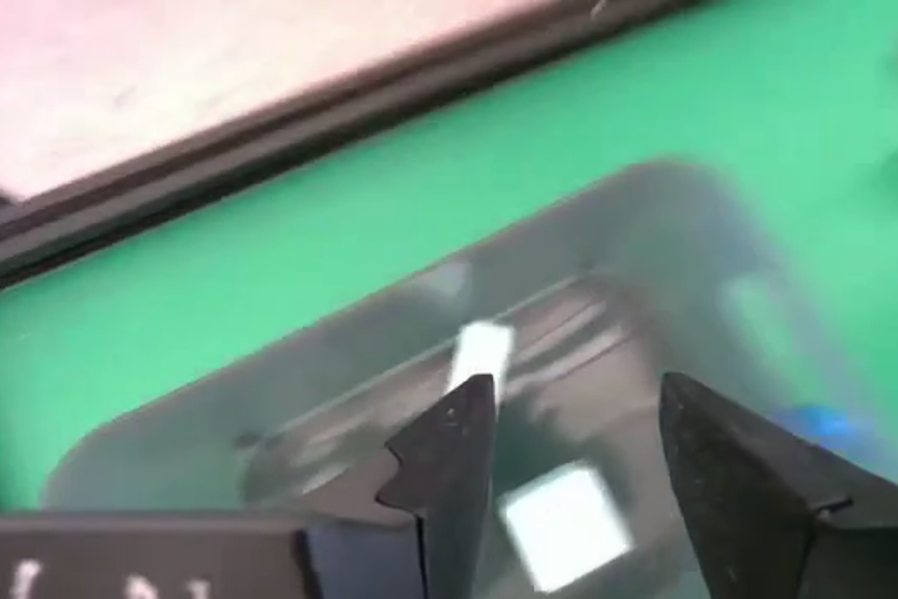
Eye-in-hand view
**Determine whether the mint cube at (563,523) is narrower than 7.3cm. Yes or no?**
Yes

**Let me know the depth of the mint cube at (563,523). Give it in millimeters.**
176

